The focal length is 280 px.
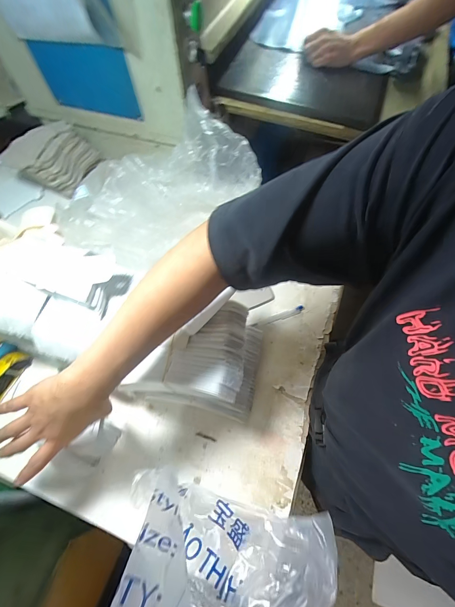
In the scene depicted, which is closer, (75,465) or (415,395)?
(415,395)

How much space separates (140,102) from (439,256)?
2.086ft

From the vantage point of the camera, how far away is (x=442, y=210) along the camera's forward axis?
183 mm

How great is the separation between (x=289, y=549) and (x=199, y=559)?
4.09 inches

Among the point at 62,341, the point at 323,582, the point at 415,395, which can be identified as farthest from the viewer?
the point at 62,341

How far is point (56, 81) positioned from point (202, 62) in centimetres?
32.7

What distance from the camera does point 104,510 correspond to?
44.0 cm

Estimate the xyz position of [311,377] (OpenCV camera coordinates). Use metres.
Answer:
(0.154, 0.137, 0.514)

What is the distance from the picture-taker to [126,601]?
0.211m

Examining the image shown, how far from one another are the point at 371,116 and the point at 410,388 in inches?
33.17

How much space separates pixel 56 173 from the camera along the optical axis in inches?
25.18

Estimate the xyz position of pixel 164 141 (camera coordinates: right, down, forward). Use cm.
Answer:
(-15.0, -38.7, 66.5)

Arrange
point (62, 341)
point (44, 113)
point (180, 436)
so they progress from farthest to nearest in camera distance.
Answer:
point (44, 113), point (180, 436), point (62, 341)

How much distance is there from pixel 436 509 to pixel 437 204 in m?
0.229

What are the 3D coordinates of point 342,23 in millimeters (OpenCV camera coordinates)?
(374, -907, 906)

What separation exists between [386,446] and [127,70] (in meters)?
0.712

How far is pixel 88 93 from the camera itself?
0.607 m

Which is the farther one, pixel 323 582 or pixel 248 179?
pixel 248 179

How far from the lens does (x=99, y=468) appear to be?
45.9 centimetres

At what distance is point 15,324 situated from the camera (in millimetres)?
432

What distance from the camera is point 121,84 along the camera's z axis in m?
0.557

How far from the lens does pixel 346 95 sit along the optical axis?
722 mm
